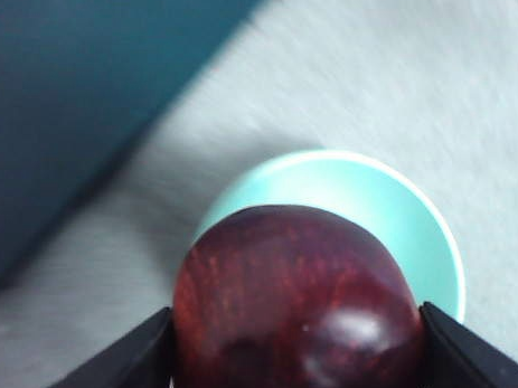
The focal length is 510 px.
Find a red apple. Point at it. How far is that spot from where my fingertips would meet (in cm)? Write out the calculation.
Where the fingertips would meet: pixel (303, 319), depth ~ 12.3 cm
Red apple: pixel (297, 316), depth ~ 10.4 cm
Forward = object depth - fingertip depth = 10.4 - 12.3 = -1.9 cm
Right of the fingertips ~ -0.1 cm
Down from the fingertips ~ -0.5 cm
Total distance = sqrt(forward**2 + right**2 + down**2) = sqrt((-1.9)**2 + (-0.1)**2 + (-0.5)**2) = 2.0 cm
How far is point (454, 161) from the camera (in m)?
0.305
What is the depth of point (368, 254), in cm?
11.7
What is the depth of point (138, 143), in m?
0.275
